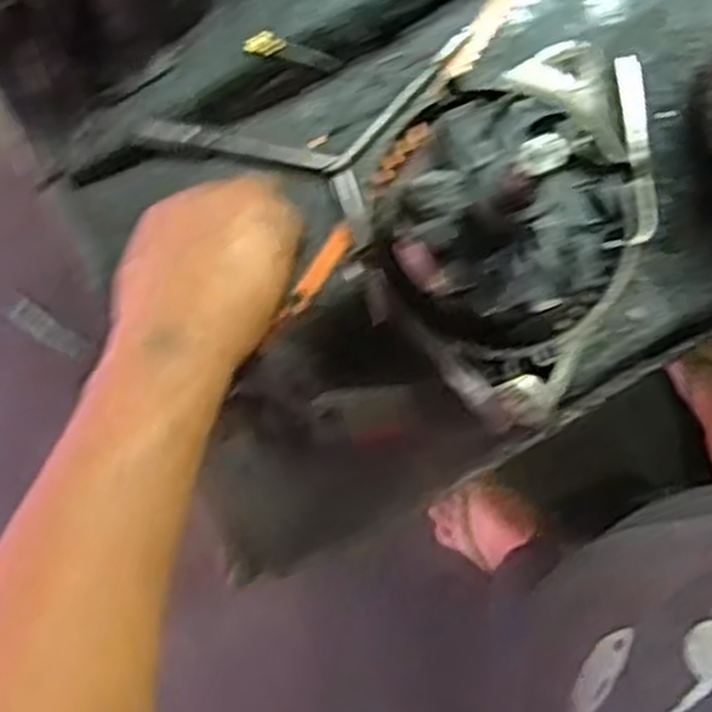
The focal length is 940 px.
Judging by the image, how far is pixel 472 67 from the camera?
1.996 feet

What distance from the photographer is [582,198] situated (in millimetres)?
405

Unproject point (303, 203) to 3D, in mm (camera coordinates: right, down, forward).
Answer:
(-34, -104, 620)

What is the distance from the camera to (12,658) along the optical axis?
389 mm

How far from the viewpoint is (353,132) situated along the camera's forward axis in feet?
2.002

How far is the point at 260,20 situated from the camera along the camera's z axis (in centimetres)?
61.9

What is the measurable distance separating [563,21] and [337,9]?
0.157 m

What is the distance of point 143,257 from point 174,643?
116.8 cm

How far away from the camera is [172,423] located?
45.1cm

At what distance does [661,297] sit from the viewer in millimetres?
611

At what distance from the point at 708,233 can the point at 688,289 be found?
0.133ft

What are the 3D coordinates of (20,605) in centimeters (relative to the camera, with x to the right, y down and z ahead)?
(-13.3, 9.5, 40.3)

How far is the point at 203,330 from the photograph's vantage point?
0.478 m

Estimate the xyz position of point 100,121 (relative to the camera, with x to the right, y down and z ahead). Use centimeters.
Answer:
(-16.8, -15.6, 60.9)

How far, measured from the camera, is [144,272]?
502 mm

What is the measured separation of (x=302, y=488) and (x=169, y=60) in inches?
11.60

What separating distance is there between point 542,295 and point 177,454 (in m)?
0.182

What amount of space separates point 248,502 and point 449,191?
0.902ft
